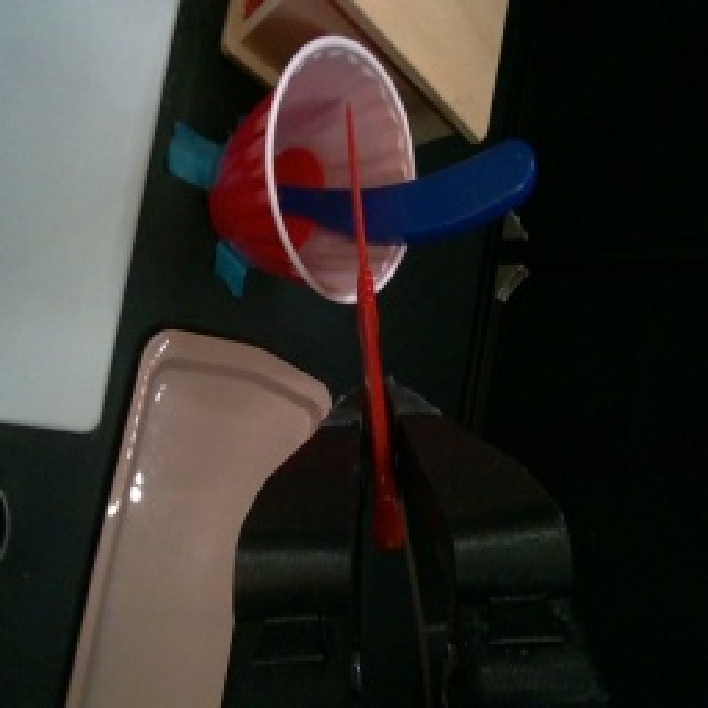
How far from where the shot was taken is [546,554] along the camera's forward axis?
0.07 m

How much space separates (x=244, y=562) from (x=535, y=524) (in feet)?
0.16

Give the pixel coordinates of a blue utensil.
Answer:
(457, 189)

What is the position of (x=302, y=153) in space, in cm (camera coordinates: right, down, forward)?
(-3.3, -10.0, 28.6)

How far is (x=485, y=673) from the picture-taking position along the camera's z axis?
0.07 m

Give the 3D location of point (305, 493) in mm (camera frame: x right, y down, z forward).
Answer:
(-9, 20, 84)

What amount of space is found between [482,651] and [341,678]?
0.073ft

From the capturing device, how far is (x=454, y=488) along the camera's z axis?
0.08 meters

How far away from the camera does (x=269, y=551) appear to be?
7.2cm

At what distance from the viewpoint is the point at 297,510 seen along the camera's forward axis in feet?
0.26

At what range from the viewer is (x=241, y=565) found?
7.2cm

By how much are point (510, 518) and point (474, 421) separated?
18.48 inches

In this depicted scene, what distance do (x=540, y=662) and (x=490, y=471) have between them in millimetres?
27

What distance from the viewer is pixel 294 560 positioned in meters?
0.07

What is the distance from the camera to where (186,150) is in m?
0.32
